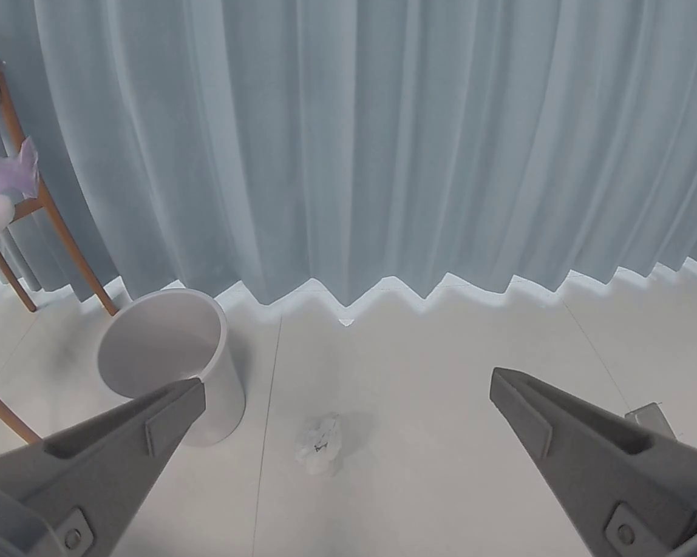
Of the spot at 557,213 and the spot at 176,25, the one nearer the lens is the spot at 176,25.
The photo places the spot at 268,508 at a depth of forty-seven centimetres.
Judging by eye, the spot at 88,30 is thirty-seven centimetres from the camera.
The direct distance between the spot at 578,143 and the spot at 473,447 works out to sixty-three centimetres.
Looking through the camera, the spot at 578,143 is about fifty-two centimetres away.
